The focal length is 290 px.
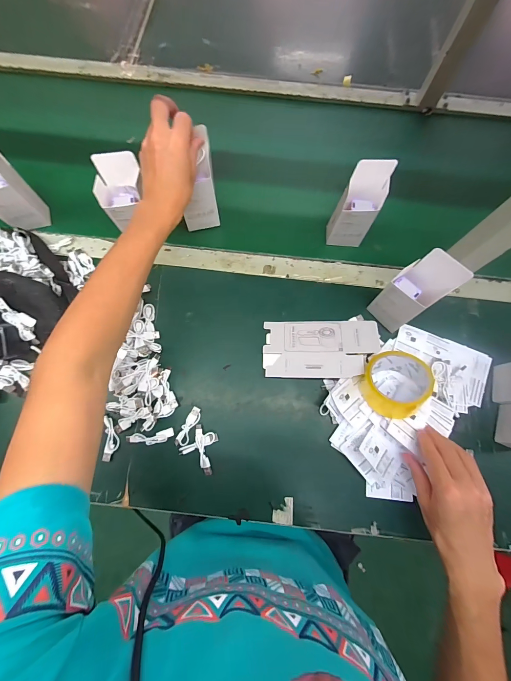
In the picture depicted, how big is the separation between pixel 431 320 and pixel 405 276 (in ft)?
0.487

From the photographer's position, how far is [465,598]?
33.7cm

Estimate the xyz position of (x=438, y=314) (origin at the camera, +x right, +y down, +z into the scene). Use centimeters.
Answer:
(32.7, -4.6, 52.5)

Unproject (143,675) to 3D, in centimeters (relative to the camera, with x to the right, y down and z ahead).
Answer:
(-7.5, 22.7, 19.9)

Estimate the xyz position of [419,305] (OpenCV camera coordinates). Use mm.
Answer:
(234, -51, 420)

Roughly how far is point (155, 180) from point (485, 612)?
65.8 cm

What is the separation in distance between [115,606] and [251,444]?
10.27 inches

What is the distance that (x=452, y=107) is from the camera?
2.060 feet

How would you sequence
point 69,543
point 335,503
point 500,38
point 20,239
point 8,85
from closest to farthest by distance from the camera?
point 69,543 → point 335,503 → point 20,239 → point 8,85 → point 500,38

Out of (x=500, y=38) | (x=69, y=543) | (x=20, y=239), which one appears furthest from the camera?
(x=500, y=38)

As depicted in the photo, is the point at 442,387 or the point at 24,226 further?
the point at 24,226

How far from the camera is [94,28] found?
744 millimetres

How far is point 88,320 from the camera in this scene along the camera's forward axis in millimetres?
317

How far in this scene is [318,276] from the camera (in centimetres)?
53.8

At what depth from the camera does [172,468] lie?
0.451m

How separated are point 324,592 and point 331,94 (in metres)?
0.889

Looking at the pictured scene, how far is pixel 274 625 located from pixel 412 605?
98.8cm

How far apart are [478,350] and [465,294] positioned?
0.100m

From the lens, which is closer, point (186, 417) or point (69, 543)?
point (69, 543)

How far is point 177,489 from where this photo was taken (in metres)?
0.446

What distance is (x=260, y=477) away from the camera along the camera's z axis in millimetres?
457

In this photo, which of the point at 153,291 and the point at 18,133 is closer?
the point at 153,291

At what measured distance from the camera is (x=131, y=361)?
0.481 meters
